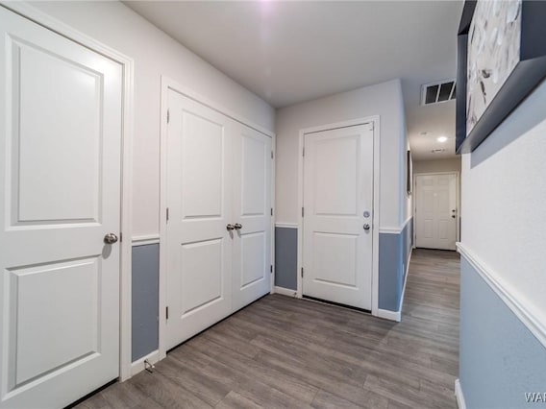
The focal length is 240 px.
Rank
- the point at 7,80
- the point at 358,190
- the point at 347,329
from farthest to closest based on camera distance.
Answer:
the point at 358,190, the point at 347,329, the point at 7,80

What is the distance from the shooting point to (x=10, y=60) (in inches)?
43.0

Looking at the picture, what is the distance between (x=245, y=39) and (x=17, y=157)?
162cm

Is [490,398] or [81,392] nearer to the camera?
[490,398]

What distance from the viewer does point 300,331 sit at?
2.11 metres

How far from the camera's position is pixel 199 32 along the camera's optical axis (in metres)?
1.74

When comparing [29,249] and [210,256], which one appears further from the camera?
[210,256]

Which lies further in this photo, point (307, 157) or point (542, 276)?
point (307, 157)

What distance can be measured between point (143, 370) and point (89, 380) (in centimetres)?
32

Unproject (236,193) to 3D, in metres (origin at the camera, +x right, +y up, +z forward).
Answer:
(-0.38, 0.12, 2.45)

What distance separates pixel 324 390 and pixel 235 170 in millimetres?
1918

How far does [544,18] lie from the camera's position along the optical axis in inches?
17.3

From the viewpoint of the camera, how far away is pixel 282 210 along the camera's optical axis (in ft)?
10.0

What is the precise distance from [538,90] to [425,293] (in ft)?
10.7

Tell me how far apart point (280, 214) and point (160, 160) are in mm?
1688

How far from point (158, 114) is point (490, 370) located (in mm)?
2199

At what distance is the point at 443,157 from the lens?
604 centimetres

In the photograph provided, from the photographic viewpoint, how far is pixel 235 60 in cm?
207

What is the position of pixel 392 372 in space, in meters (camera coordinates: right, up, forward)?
(0.81, -1.14, 1.61)

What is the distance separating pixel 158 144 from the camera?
1.72 meters

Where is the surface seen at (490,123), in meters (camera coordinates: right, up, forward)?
(0.74, 0.28, 0.81)

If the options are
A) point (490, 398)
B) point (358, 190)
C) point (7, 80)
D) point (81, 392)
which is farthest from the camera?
point (358, 190)

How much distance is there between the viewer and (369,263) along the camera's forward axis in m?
2.51
